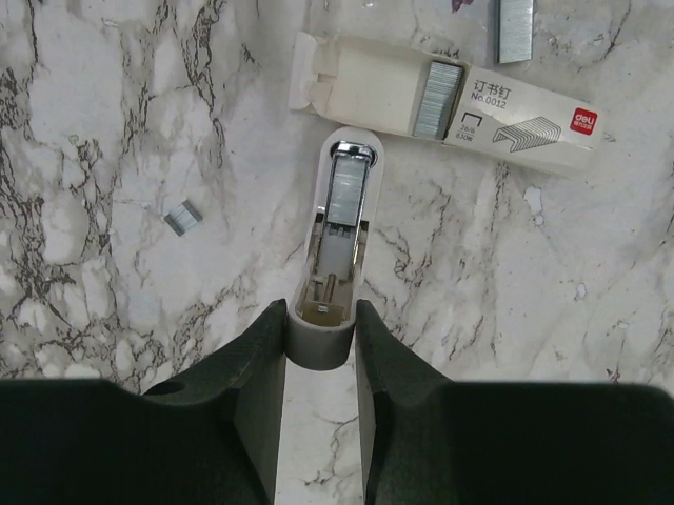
In the comparison between the spot at column 589, row 335 and the spot at column 405, row 381, the closer to the camera is the spot at column 405, row 381.
Of the two, the spot at column 498, row 109 and the spot at column 510, row 329, the farther is the spot at column 510, row 329.
The camera is separated from the spot at column 114, row 143 by 7.2 in.
Between the spot at column 536, row 319 and the spot at column 395, row 55, the more distant from the lens is the spot at column 536, row 319.
A string stretched from the spot at column 405, row 381 to the spot at column 510, row 329 would measure 5.9 in.
